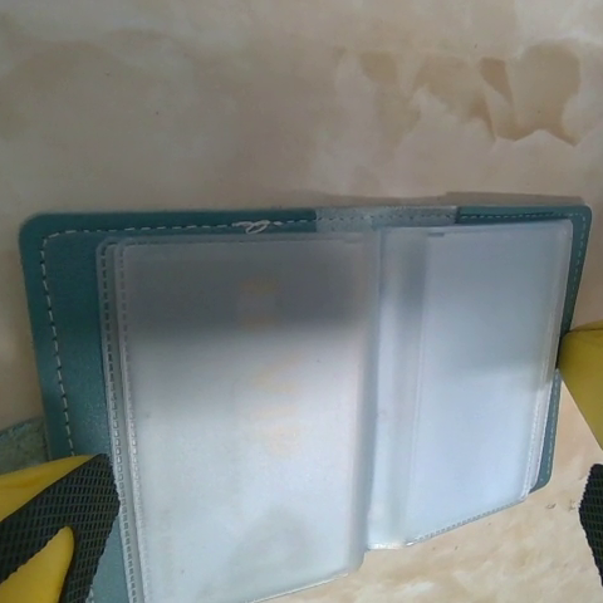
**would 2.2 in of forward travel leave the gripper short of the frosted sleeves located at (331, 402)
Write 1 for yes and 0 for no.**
0

